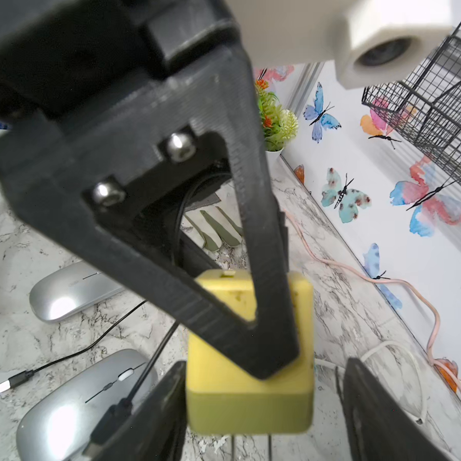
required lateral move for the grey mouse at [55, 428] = Left
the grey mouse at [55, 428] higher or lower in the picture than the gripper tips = Lower
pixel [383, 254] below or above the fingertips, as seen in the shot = Above
